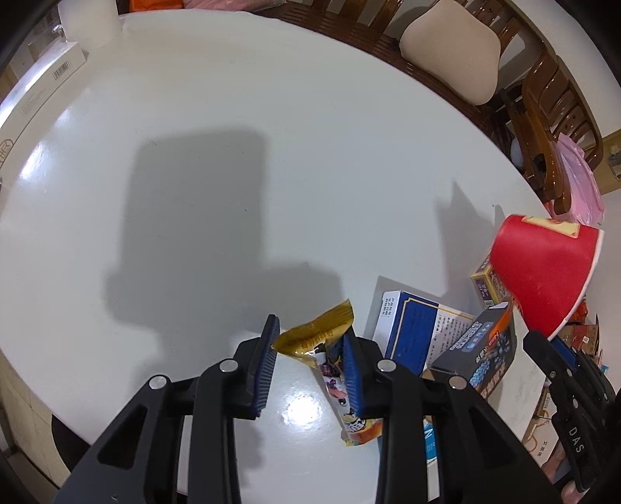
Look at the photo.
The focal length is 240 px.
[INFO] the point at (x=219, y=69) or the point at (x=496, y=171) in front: point at (x=219, y=69)
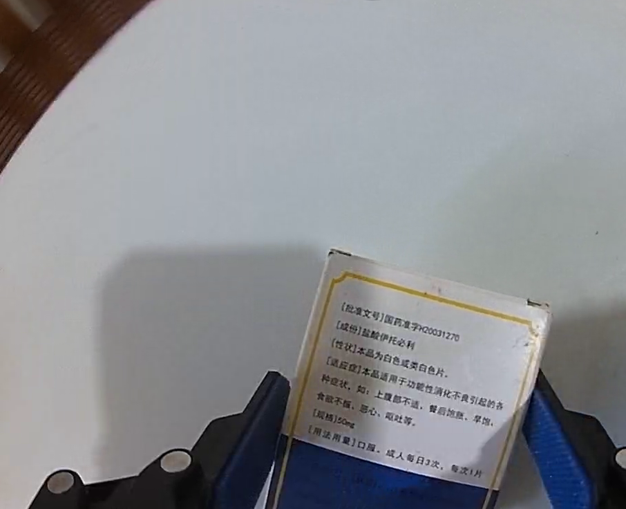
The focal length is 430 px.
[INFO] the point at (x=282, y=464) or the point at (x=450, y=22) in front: point at (x=282, y=464)
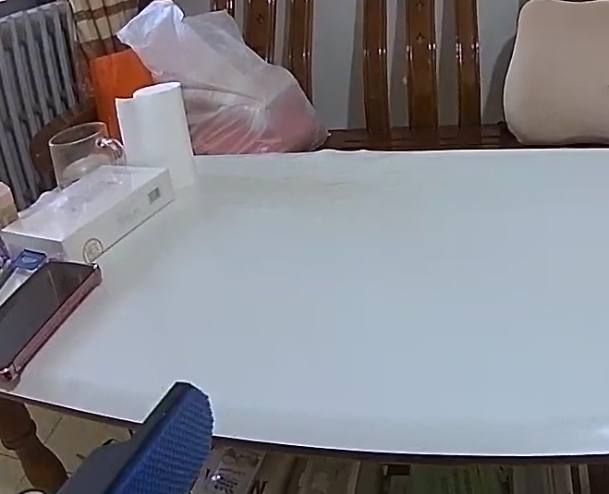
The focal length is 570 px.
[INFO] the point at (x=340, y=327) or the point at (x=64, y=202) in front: point at (x=340, y=327)
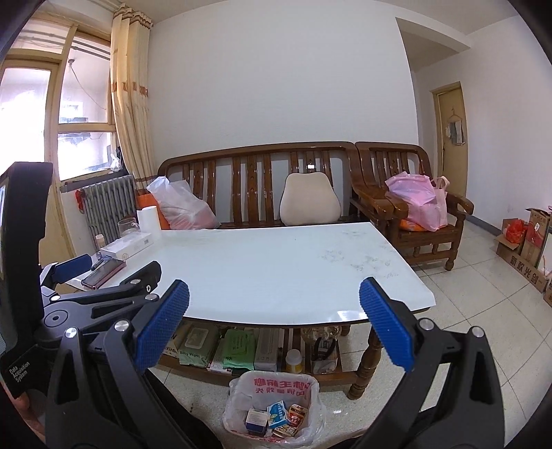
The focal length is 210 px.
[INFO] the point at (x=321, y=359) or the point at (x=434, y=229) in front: point at (x=321, y=359)
